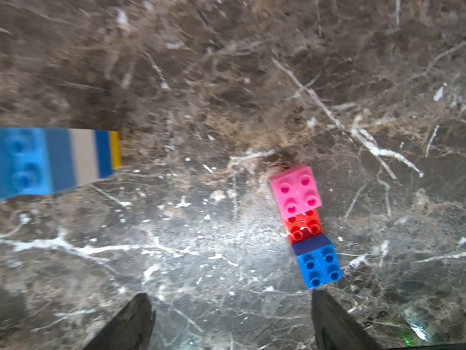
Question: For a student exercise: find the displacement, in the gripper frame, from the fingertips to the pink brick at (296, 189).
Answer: 2.0 inches right; 0.4 inches up; 3.3 inches forward

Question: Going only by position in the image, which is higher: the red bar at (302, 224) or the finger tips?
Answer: the red bar at (302, 224)

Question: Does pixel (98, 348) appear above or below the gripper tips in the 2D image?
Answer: below

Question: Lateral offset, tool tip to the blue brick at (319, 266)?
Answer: 2.9 inches right

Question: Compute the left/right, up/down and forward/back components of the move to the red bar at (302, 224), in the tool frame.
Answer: 2.5 inches right; 1.1 inches down; 3.7 inches forward

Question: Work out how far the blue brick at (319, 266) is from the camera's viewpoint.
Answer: 7.0 inches

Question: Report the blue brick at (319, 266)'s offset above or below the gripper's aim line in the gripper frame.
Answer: 2.0 inches down

